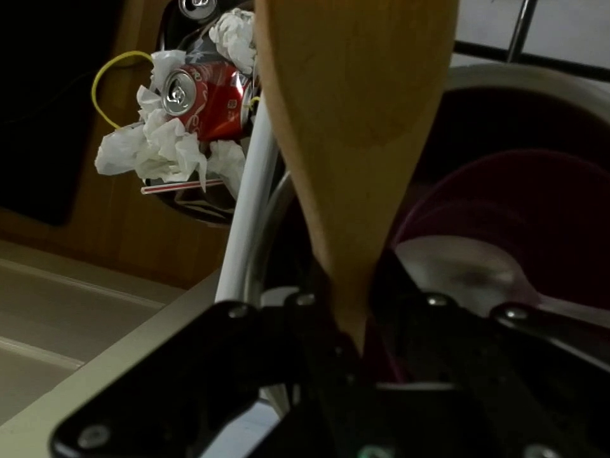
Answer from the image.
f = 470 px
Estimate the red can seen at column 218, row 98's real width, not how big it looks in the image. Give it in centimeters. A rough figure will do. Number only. 10
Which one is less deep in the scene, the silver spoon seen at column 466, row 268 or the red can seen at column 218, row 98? silver spoon
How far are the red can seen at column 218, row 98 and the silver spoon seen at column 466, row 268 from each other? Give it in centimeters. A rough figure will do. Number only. 44
